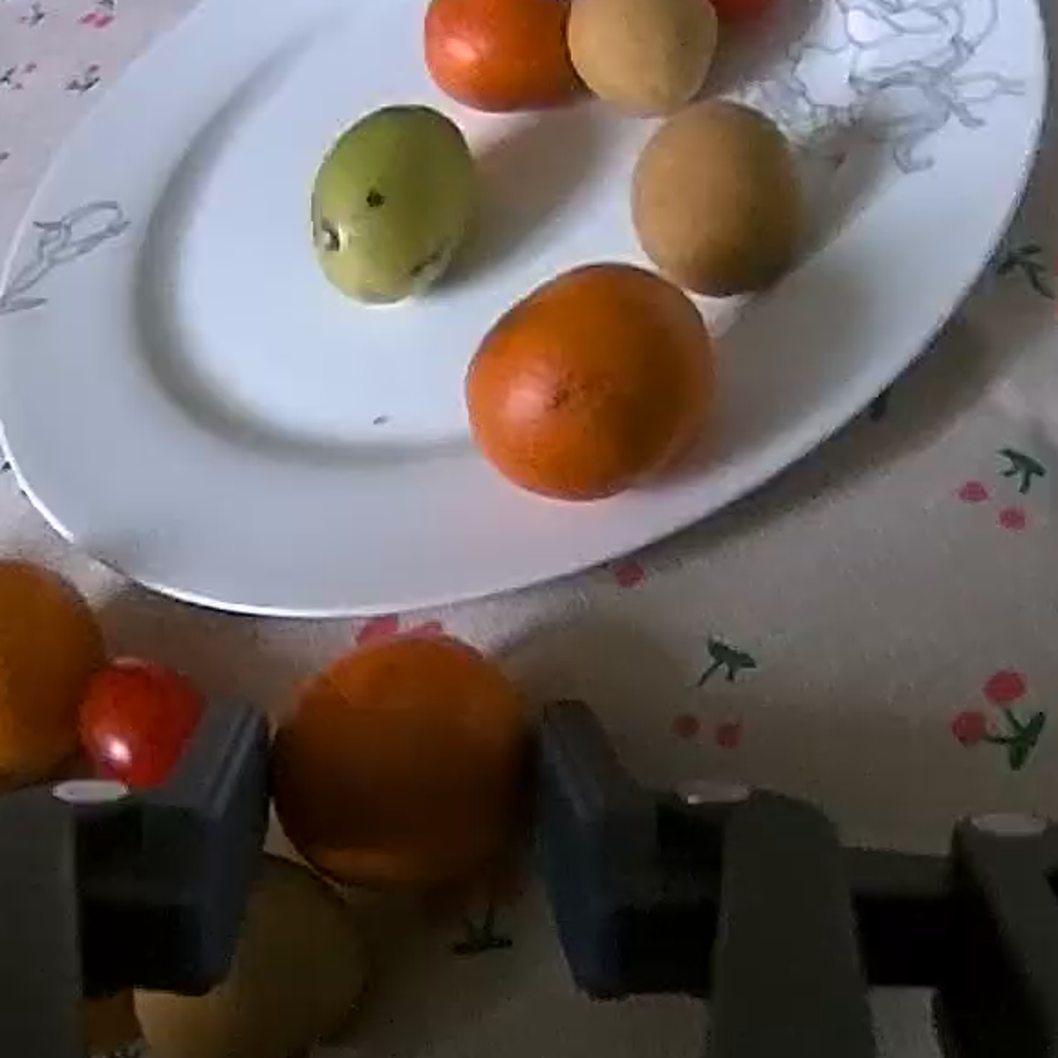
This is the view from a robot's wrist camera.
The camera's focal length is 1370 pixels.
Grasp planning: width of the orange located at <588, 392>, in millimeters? 32 millimeters
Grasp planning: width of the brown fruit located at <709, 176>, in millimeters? 25 millimeters
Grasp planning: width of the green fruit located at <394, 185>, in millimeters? 27 millimeters
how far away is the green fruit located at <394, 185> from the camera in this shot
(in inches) 8.6 inches
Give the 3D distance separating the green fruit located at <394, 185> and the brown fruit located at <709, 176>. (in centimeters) 5.4 centimeters
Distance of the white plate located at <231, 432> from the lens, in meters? 0.228 meters
